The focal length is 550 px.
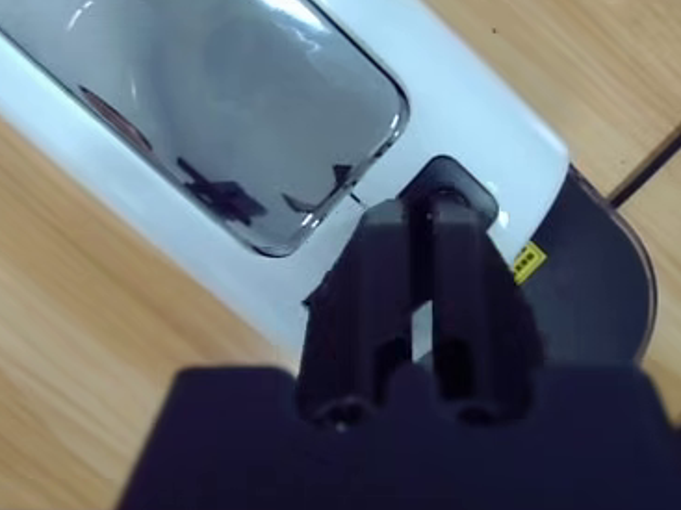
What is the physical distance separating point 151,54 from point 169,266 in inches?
9.58

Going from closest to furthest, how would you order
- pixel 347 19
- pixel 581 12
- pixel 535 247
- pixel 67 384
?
pixel 347 19 → pixel 535 247 → pixel 581 12 → pixel 67 384

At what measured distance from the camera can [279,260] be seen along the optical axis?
12.8 cm

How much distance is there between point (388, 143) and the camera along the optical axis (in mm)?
114

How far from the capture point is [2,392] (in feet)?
1.218

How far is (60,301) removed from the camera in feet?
1.181

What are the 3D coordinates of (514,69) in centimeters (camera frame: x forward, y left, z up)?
(31.9, -10.5, 11.2)

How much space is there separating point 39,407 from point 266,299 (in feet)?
0.997

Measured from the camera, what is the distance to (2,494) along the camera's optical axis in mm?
383

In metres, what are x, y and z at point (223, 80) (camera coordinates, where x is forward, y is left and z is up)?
(0.122, 0.025, 0.038)

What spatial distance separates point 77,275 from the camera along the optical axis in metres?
0.357

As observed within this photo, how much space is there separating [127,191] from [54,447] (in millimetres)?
307

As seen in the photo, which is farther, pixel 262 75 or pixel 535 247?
pixel 535 247

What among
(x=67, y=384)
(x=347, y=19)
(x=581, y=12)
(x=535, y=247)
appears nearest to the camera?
(x=347, y=19)

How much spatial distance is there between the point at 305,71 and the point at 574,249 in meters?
0.104

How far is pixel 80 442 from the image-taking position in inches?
14.71

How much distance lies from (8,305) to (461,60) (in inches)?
13.25

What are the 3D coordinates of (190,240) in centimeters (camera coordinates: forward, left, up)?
(13.3, 3.4, 0.4)

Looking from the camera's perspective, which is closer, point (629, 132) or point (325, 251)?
point (325, 251)

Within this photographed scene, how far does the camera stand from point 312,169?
0.396ft

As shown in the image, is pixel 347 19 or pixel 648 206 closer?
pixel 347 19

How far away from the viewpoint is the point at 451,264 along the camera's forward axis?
0.285 ft
